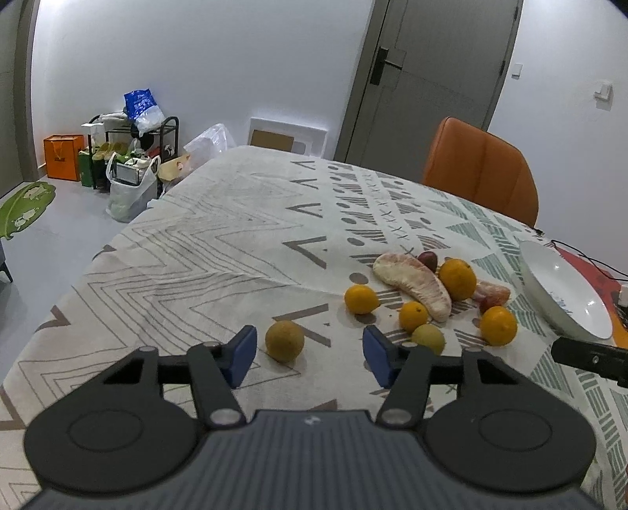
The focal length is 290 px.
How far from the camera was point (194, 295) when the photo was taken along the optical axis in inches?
8.19

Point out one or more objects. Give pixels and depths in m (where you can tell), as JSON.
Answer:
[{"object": "rack", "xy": [176, 136], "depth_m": 1.579}, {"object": "white bowl", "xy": [565, 298]}, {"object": "black cable", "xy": [589, 263]}, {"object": "patterned tablecloth", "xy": [220, 251], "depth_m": 0.253}, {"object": "brownish-yellow round fruit", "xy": [285, 340], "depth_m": 0.176}, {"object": "pomelo segment", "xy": [412, 283], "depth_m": 0.263}]

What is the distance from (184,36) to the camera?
121.2 centimetres

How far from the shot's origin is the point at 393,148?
1628 mm

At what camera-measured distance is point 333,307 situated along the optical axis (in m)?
0.234

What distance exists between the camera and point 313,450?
0.049 meters

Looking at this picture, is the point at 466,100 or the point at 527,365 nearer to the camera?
the point at 527,365

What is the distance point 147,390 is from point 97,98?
2.276 metres

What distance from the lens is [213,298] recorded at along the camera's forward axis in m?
0.211

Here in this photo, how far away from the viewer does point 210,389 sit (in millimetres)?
69

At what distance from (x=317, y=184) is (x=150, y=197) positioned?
142.3cm

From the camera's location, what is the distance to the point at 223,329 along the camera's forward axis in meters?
0.190

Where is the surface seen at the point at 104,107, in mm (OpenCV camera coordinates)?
(-1431, -1066, 1423)

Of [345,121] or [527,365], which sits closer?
[527,365]

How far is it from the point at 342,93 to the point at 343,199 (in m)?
1.373

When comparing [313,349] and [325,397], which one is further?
[313,349]

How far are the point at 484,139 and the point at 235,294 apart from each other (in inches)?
35.55

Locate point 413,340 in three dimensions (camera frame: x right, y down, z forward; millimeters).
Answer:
(77, 59, 207)
